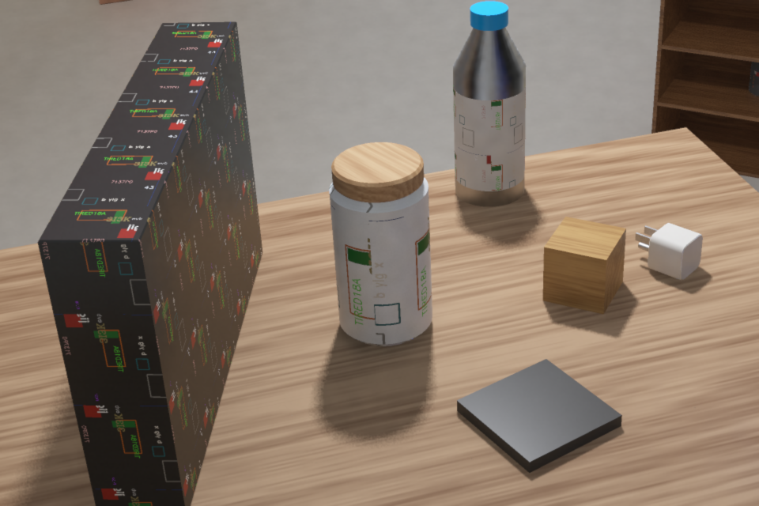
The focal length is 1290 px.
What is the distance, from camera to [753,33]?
9.360 ft

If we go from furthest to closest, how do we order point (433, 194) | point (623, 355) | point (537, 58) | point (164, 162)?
1. point (537, 58)
2. point (433, 194)
3. point (623, 355)
4. point (164, 162)

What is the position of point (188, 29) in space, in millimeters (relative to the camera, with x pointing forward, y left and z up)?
(923, 136, 159)

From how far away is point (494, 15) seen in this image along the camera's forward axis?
1007 mm

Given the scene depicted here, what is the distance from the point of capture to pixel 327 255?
3.371ft

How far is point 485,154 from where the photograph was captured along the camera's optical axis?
3.462ft

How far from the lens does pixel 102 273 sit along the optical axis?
0.689m

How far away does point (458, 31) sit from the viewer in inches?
144.78

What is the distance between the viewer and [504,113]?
1.037 m

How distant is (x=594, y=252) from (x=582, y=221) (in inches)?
1.72

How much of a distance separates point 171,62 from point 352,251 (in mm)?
177

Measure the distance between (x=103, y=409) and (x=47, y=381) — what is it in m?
0.181

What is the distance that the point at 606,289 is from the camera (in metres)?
0.935

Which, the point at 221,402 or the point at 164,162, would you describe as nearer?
the point at 164,162

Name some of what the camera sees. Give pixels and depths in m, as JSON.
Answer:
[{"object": "bottle", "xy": [489, 111], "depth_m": 1.034}, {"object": "jar", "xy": [381, 243], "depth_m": 0.868}]

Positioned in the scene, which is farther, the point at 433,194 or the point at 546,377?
the point at 433,194

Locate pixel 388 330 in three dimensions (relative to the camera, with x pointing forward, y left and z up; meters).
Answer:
(0.906, -0.006, -0.054)

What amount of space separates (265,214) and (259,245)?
71 mm
